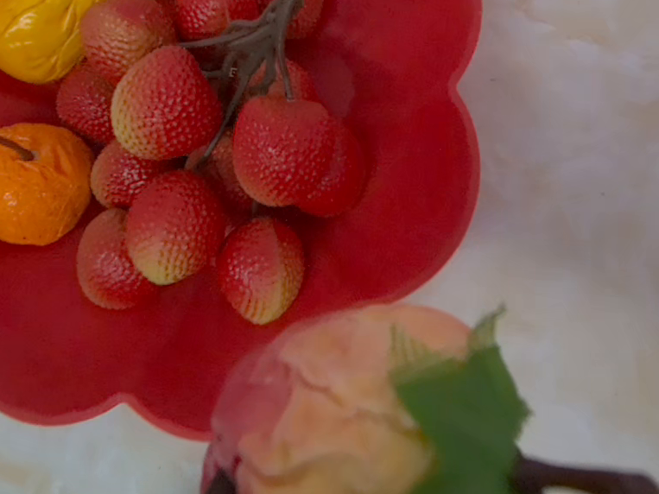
Would you say the apple near (320, 421) lies more than 20 cm from where the camera is?
1: No
2: Yes
Answer:
1: No
Would you say the spot at pixel (259, 394) lies more than 6 cm from where the camera is?
1: Yes
2: No
Answer:
1: Yes
Would you say the spot at pixel (53, 238) lies more than 10 cm from where the camera is?
1: No
2: Yes
Answer:
2: Yes
Would you say the spot at pixel (338, 8) lies more than 20 cm from where the camera is?
1: No
2: Yes
Answer:
2: Yes
Would you say the spot at pixel (153, 210) lies more than 40 cm from where the camera is?
1: No
2: Yes
Answer:
1: No
Would you say the spot at pixel (19, 372) lies more than 40 cm from where the camera is?
1: Yes
2: No
Answer:
2: No
How far into the scene is the spot at pixel (116, 438), counting from the camera?
1: 27.3 cm
2: 12.9 cm
Answer:
1: 27.3 cm
